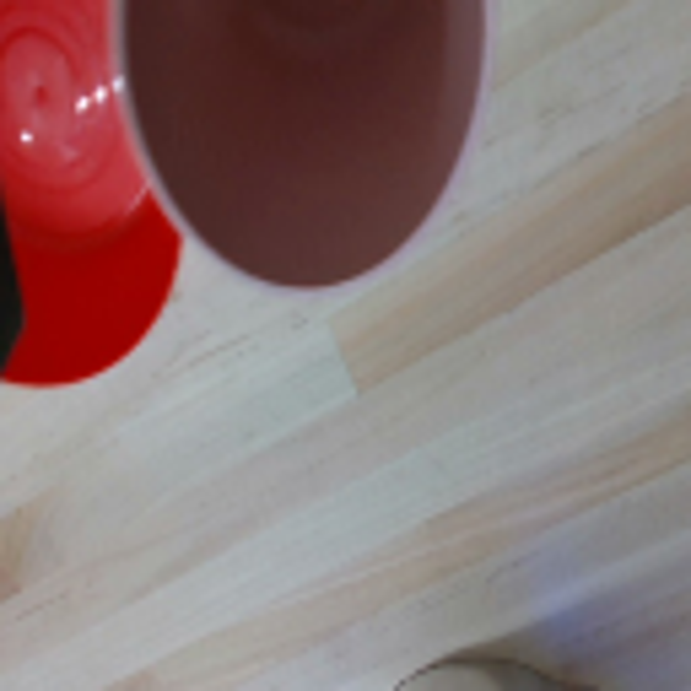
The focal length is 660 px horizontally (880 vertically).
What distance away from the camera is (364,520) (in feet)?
1.09

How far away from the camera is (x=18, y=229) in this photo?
26.1cm

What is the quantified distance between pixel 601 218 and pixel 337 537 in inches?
6.66

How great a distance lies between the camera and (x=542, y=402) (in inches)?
11.88

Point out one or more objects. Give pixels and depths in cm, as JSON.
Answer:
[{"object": "red bowl", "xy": [78, 229], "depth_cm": 26.4}]

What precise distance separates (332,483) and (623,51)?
185mm

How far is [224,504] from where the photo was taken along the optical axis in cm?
32.7

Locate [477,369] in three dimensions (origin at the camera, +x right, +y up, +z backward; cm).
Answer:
(5.8, -0.9, -29.4)

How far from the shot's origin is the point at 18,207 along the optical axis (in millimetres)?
261

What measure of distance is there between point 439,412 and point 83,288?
0.510 feet

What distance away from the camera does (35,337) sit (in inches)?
9.67

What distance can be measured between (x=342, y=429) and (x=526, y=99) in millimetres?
133

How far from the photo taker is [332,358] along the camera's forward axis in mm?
290

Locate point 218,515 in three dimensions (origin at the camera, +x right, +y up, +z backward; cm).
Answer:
(-6.3, -6.4, -33.0)

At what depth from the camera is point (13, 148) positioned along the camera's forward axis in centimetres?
25.4
